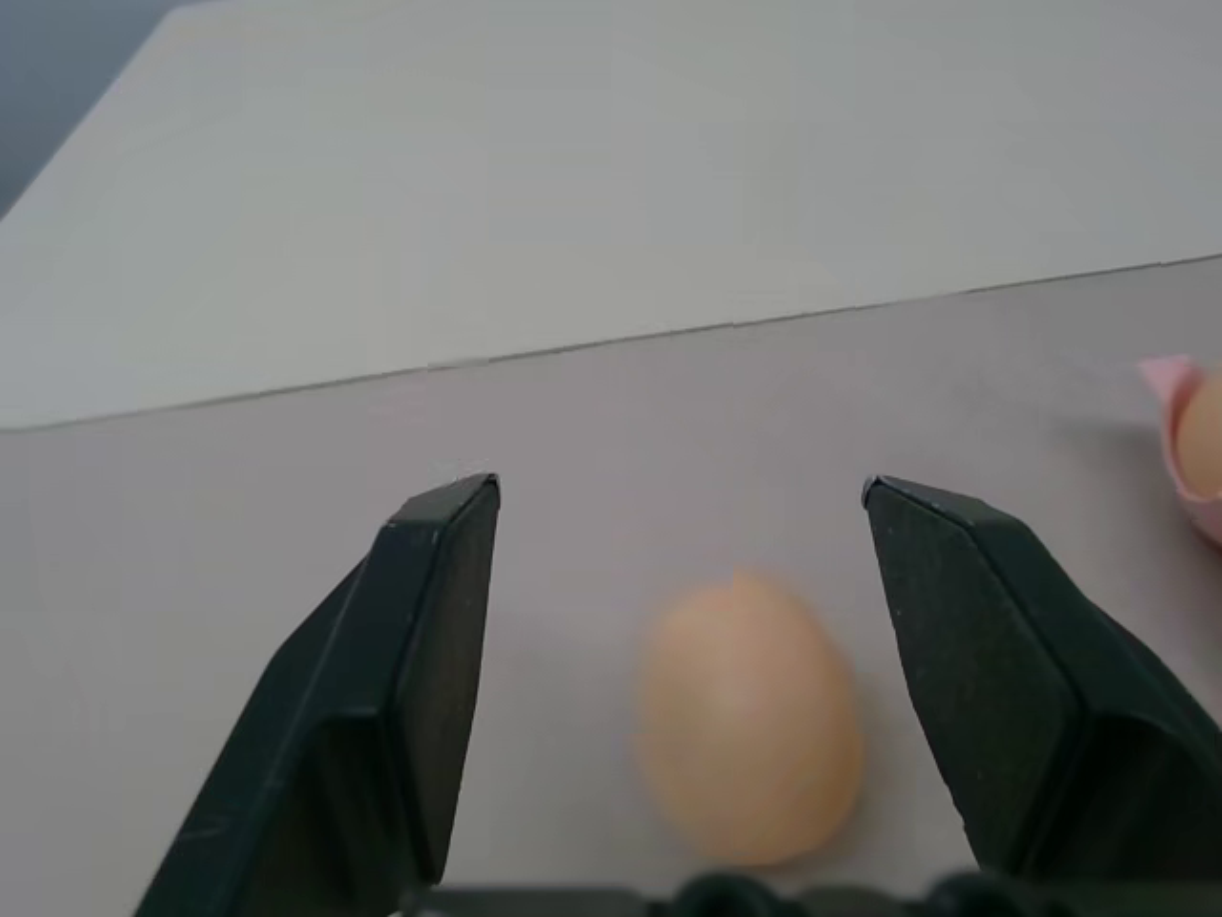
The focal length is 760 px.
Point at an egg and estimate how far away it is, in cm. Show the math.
Location: (745, 719)
Edge pixels: (695, 589), (797, 857)
Size in the image = sqrt((797 - 695)^2 + (857 - 589)^2) = 287 px
Real size: about 4.5 cm
Depth = focal length * real size / size in the image = 760 * 4.5 / 287 = 11.9 cm
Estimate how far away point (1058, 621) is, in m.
0.07
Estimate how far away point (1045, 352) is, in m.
0.19
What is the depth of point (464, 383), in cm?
21.8
